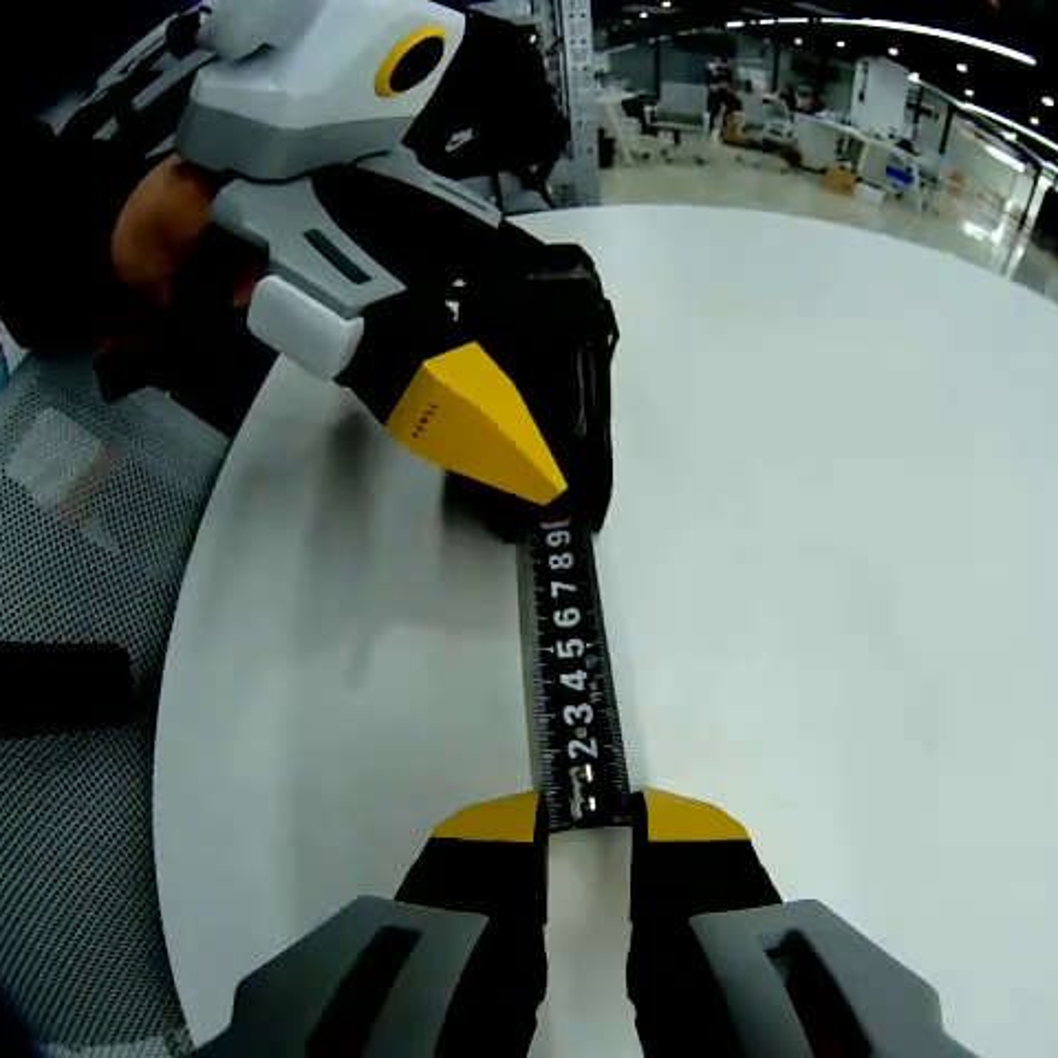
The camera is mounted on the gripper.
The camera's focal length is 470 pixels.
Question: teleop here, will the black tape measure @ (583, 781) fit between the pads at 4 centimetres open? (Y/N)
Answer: Y

